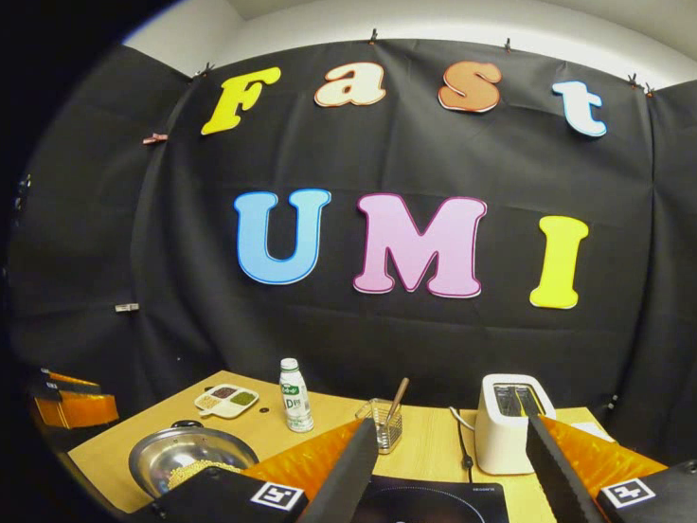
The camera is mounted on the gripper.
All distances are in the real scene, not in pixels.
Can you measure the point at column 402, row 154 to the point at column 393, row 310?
20.9 in.

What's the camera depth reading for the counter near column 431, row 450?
19.9 in.

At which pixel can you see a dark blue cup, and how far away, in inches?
No dark blue cup in this image.

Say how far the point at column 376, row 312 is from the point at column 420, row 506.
24.6 in.

